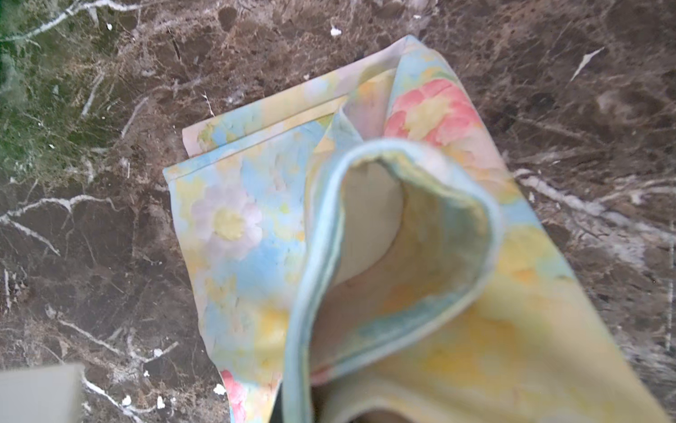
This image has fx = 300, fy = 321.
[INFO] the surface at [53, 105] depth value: 0.269 m
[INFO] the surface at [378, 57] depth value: 0.192 m
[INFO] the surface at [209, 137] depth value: 0.224 m
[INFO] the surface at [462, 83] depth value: 0.181 m
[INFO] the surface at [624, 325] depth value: 0.161 m
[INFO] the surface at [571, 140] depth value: 0.168 m
